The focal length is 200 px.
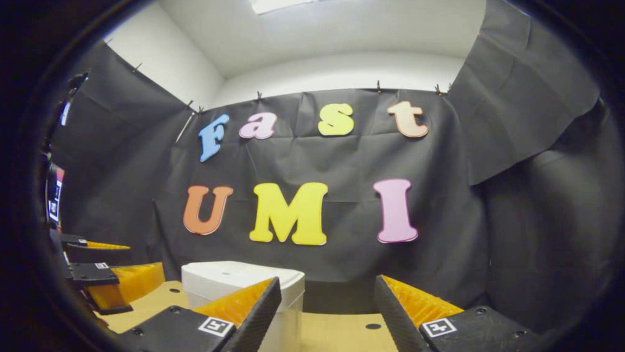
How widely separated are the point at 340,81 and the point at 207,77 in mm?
1845

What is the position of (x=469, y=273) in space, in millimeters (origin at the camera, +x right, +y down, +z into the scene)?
(631, 434, 505)

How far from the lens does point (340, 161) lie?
0.919 metres

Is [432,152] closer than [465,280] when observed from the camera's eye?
No

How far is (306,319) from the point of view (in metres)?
0.571

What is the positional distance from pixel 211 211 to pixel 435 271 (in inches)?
43.05

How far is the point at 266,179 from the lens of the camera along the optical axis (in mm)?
942

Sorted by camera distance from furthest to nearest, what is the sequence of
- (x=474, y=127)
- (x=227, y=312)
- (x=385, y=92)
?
(x=385, y=92) → (x=474, y=127) → (x=227, y=312)

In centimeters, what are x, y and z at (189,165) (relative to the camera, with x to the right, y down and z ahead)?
(-80.5, -9.5, 110.1)

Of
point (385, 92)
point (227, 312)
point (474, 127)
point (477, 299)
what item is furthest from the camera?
point (385, 92)

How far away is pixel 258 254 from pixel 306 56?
280.2 cm

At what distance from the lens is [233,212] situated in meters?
0.892

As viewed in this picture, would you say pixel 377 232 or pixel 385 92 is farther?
pixel 385 92

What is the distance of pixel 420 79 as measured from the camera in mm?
1706

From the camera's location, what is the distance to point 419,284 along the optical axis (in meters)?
0.574

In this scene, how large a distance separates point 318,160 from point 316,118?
32.1 centimetres

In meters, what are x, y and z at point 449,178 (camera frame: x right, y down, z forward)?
(0.598, -0.001, 0.710)

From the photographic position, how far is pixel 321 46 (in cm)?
216.6

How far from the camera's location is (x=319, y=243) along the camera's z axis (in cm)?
74.7

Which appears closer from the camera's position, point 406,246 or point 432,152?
point 406,246

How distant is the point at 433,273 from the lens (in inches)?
22.61

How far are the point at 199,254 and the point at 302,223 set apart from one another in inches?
22.64

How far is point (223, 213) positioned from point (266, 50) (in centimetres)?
260.4
